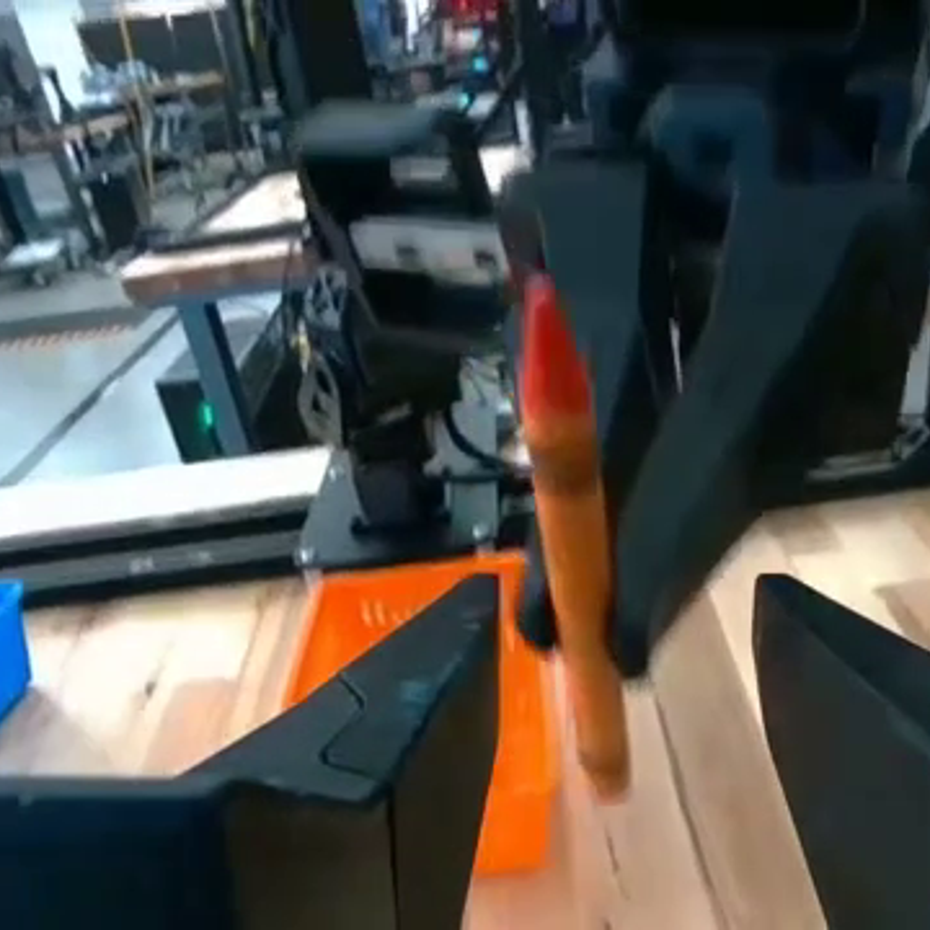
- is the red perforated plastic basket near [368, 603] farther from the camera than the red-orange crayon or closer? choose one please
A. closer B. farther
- B
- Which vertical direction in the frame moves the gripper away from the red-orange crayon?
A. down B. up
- A
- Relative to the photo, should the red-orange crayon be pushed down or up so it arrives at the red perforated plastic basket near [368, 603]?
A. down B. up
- A
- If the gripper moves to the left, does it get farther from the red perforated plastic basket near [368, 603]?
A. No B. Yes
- A
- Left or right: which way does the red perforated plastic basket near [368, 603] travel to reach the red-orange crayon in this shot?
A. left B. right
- B
